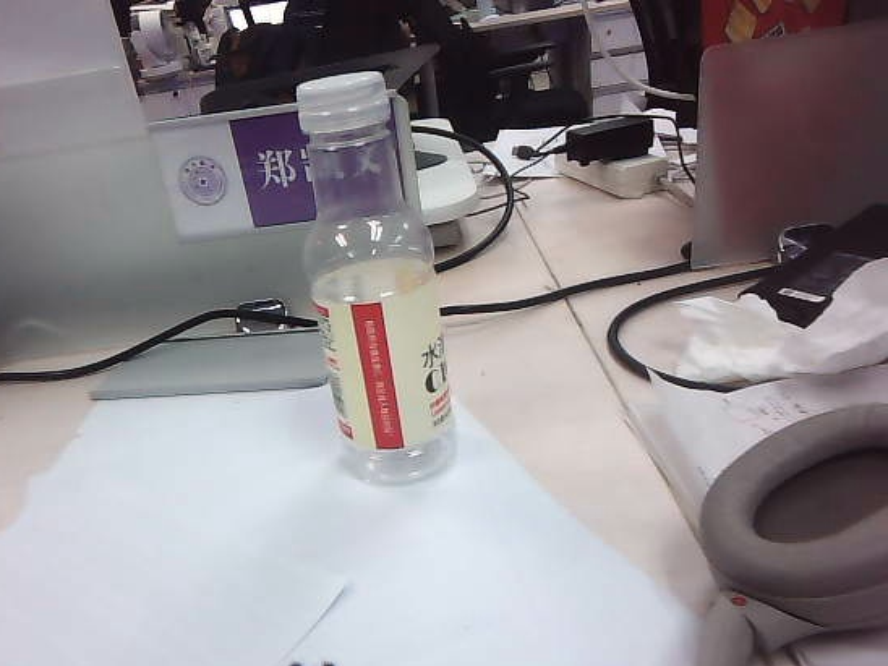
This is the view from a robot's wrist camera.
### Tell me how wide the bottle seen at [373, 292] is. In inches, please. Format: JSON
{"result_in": 2.4}

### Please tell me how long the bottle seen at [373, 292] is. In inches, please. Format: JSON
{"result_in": 7.9}

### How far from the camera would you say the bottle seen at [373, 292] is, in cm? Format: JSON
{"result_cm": 34.5}

